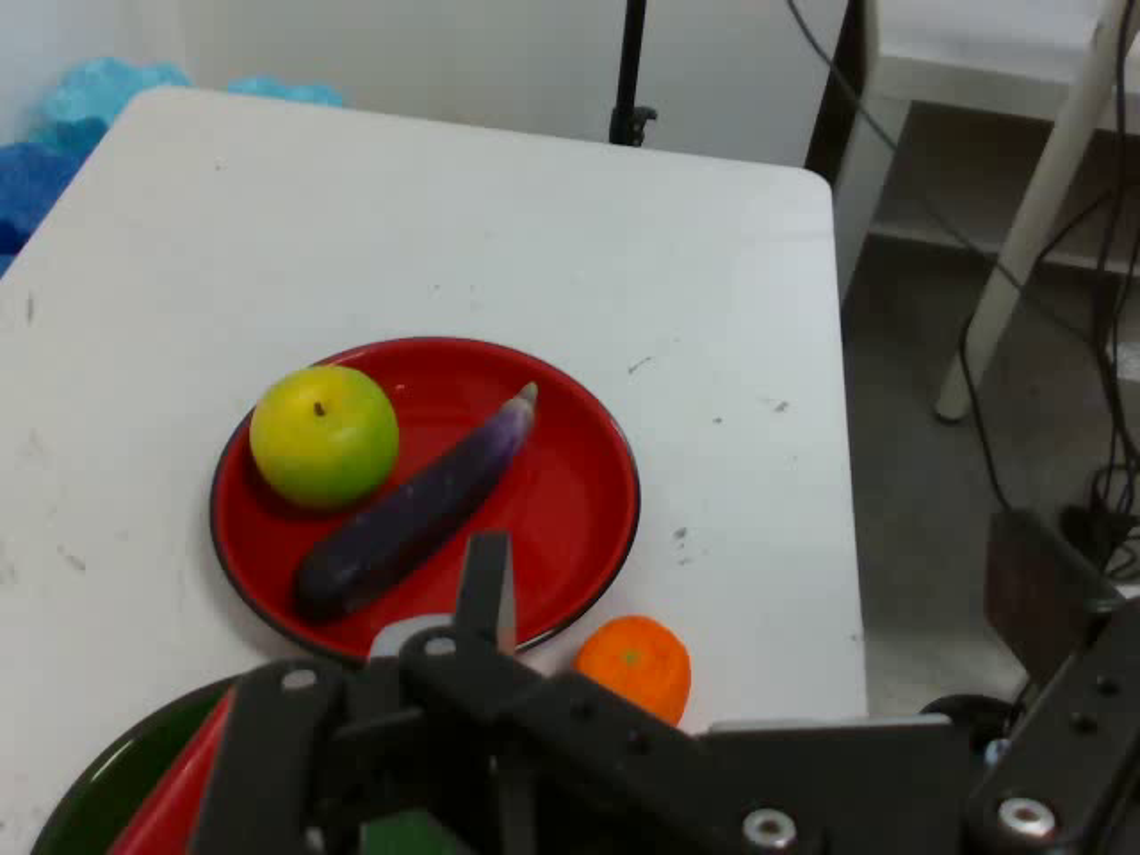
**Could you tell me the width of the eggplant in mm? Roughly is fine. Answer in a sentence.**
Side to side, the width of the eggplant is about 39 millimetres.

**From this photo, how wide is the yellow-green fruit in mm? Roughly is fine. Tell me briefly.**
For the yellow-green fruit, the width is 83 millimetres.

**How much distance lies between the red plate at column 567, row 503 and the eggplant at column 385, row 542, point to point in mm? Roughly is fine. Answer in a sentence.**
Going straight from the red plate at column 567, row 503 to the eggplant at column 385, row 542 covers 118 millimetres.

